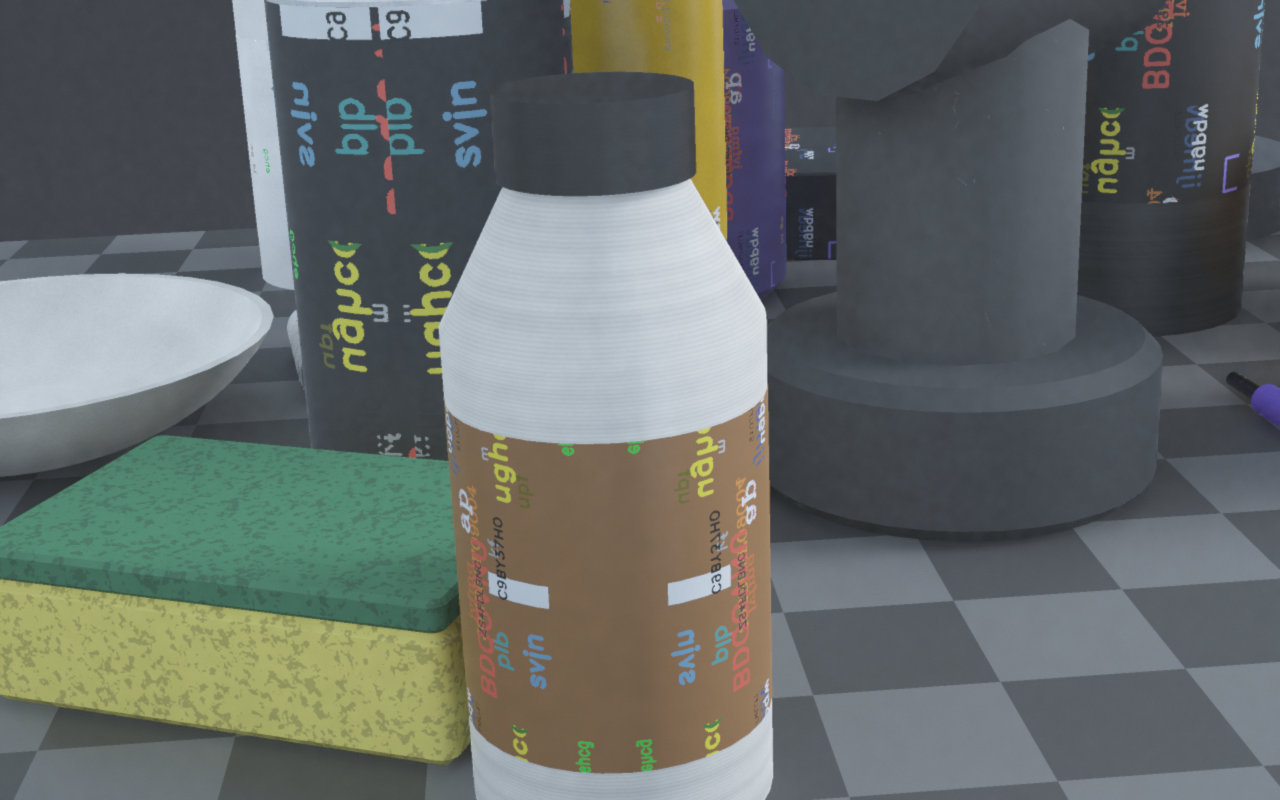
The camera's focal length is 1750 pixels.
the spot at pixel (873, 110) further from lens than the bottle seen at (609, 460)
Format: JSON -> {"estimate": true}
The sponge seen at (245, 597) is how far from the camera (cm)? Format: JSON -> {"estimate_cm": 29.7}
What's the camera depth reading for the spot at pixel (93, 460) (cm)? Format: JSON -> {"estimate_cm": 44.7}
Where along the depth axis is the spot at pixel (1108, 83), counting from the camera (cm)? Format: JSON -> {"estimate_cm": 49.2}
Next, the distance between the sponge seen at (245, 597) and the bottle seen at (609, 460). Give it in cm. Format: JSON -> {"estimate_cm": 8.4}
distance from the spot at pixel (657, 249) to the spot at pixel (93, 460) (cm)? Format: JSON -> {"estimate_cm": 24.7}
